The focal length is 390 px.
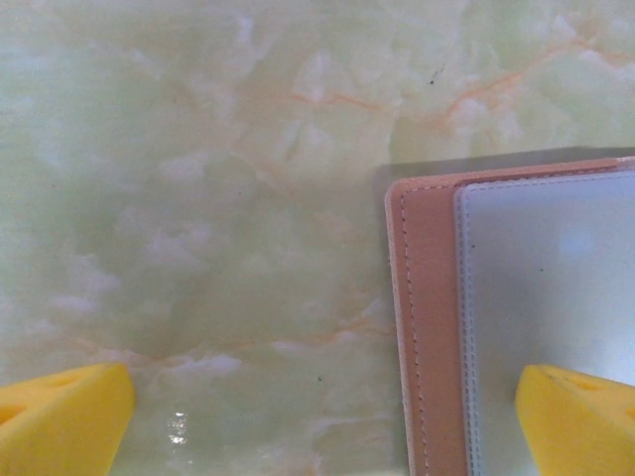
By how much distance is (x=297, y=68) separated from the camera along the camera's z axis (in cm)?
9.5

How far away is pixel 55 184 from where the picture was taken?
0.09 m

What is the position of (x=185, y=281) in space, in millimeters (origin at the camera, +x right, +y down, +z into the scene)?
(-32, 11, 95)

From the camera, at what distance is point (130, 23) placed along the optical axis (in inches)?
3.58

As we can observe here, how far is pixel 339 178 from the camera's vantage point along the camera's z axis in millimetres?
97

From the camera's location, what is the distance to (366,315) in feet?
0.33

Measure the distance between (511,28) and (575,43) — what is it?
0.059 ft

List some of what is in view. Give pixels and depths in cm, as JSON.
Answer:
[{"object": "open reddish-brown leather-like card holder", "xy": [429, 328], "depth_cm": 9.6}]

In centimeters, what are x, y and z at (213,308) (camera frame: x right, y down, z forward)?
(-2.5, 1.7, 9.6)

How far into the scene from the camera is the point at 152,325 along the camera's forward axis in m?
0.10

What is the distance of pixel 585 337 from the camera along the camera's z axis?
96 mm

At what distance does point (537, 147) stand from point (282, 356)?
85 millimetres

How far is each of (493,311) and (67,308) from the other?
0.10 m

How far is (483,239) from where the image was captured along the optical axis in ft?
0.30

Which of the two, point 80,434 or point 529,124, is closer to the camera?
point 80,434

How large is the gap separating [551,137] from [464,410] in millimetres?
74
